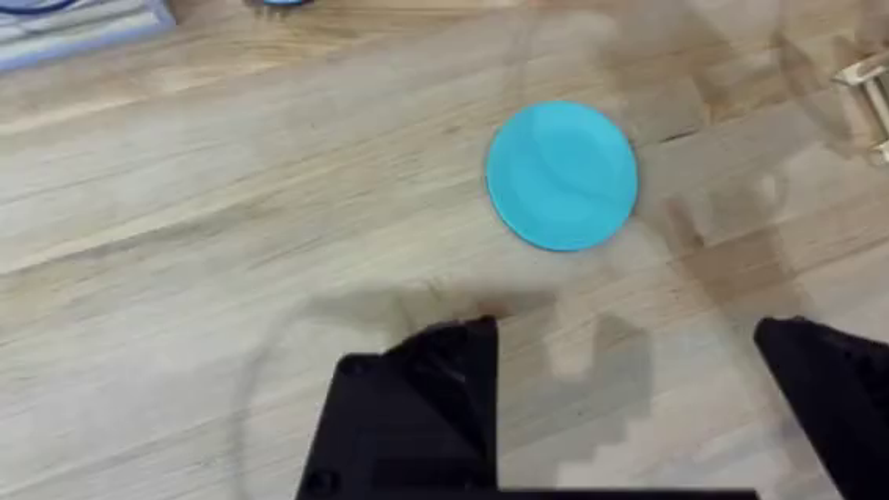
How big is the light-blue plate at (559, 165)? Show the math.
True span ≈ 11.5 cm
Edge pixels: (486, 176), (636, 176)
Apparent span = 636 − 486 = 150 px
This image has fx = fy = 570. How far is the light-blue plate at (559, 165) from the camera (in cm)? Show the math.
Distance from the camera = focal length × true span / apparent span = 570 × 11.5 / 150 = 43.7 cm
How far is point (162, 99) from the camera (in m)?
0.405
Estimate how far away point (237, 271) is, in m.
0.398
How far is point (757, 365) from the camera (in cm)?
43.9
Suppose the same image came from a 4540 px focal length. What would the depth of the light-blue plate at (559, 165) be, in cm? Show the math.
Distance from the camera = focal length × true span / apparent span = 4540 × 11.5 / 150 = 348.1 cm
